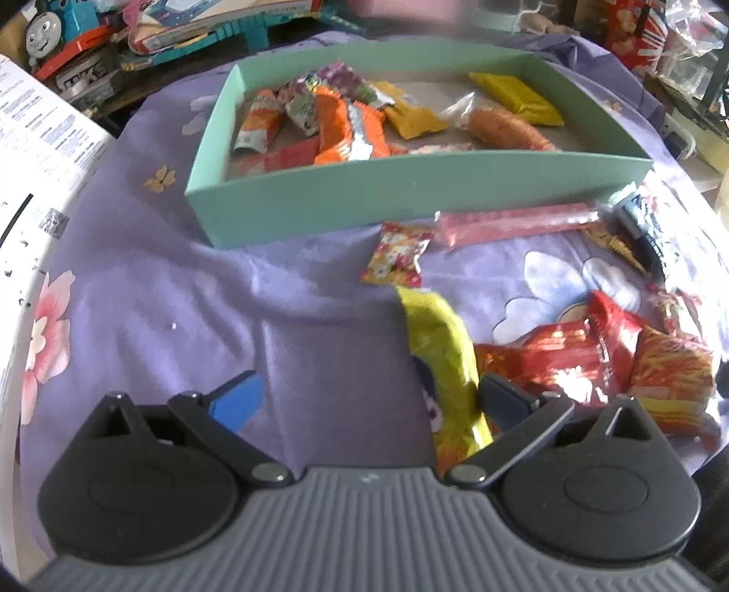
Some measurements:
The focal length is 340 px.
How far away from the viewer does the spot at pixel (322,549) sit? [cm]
roughly 4.2 cm

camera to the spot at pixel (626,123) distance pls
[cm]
roughly 35.8 cm

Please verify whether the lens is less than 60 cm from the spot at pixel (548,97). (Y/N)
Y

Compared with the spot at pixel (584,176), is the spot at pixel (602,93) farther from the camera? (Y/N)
Y

